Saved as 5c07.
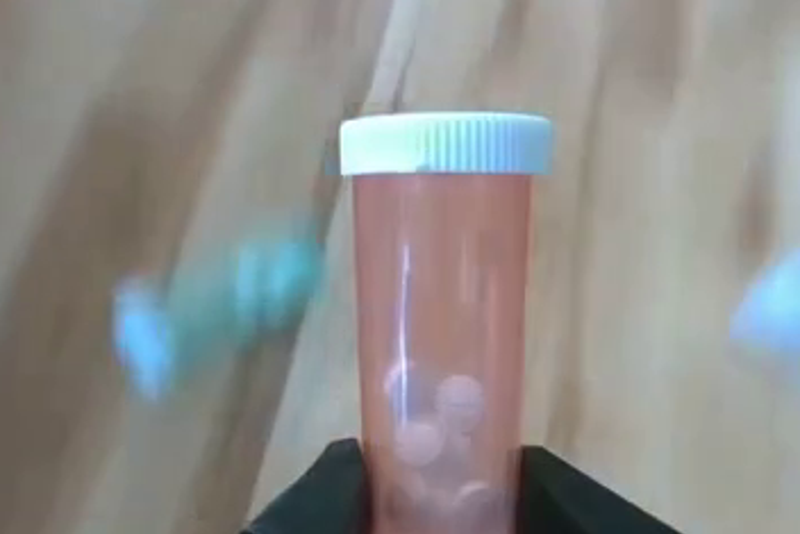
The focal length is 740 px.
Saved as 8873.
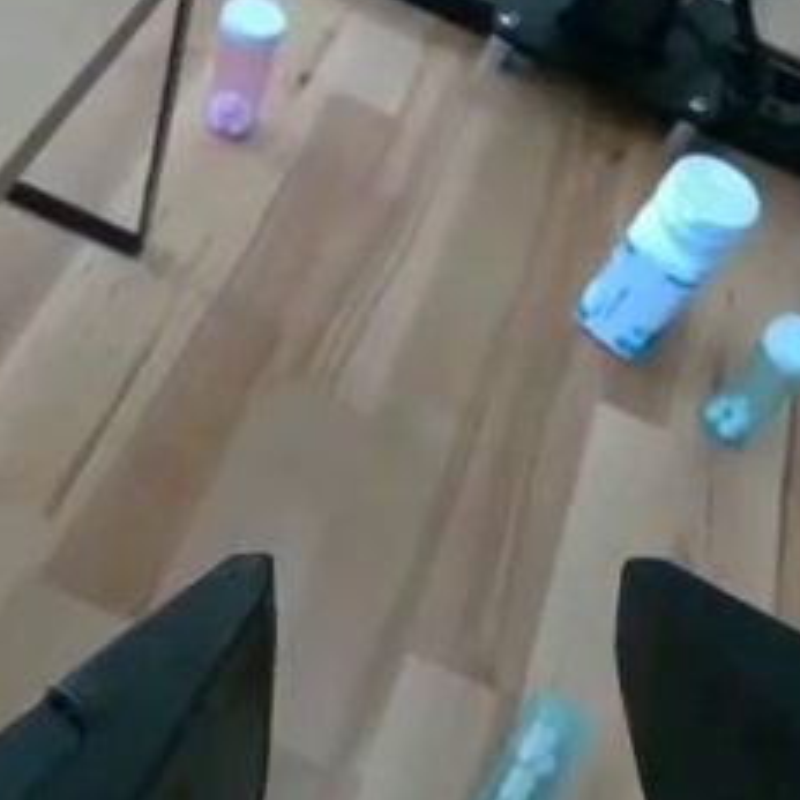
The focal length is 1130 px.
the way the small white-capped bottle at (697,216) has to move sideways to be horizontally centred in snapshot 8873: left.
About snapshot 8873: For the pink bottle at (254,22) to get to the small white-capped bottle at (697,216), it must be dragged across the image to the right.
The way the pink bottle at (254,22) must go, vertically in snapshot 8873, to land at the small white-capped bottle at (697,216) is down.
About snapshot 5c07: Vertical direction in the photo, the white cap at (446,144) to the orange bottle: down.
